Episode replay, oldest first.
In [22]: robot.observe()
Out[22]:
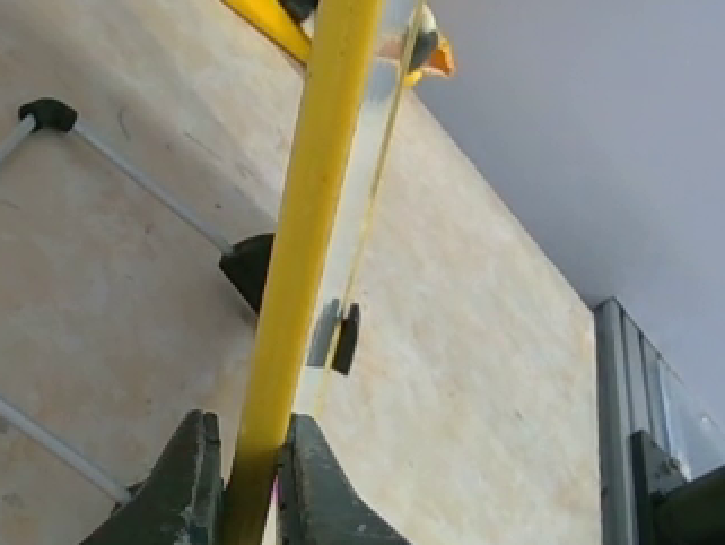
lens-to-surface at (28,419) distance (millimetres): 281
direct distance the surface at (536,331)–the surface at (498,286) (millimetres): 45
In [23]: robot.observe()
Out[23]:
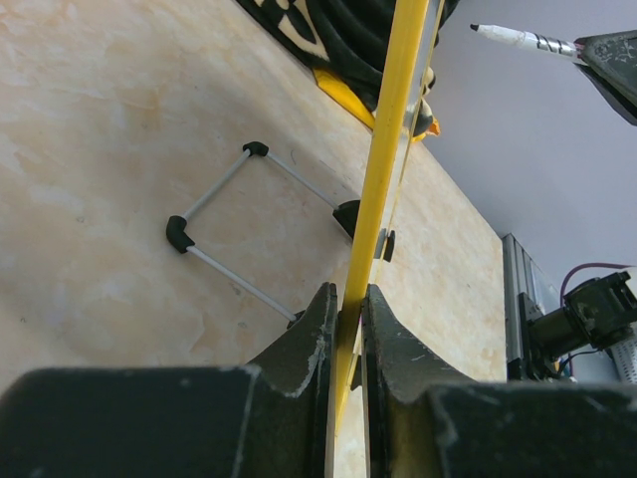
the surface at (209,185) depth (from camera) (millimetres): 325
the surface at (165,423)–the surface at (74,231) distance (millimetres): 233
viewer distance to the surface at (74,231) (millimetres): 233
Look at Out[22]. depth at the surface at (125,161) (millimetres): 405
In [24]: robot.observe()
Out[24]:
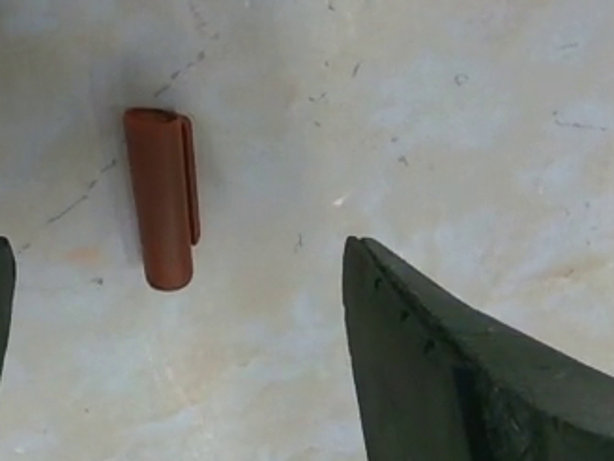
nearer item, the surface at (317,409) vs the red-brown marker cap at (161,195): red-brown marker cap at (161,195)
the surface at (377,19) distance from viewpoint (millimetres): 174
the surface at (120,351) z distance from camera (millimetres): 194
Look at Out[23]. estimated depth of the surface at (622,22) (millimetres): 668
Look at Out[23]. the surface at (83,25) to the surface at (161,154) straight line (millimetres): 116
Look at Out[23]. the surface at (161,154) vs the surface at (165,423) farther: surface at (161,154)
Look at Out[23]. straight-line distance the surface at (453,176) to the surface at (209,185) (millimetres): 658
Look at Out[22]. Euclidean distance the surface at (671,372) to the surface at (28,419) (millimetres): 772
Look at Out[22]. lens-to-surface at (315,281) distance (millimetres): 119
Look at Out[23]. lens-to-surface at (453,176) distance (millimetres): 869
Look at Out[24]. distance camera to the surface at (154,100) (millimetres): 165
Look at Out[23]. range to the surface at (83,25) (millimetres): 323
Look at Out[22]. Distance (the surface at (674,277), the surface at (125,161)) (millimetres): 650
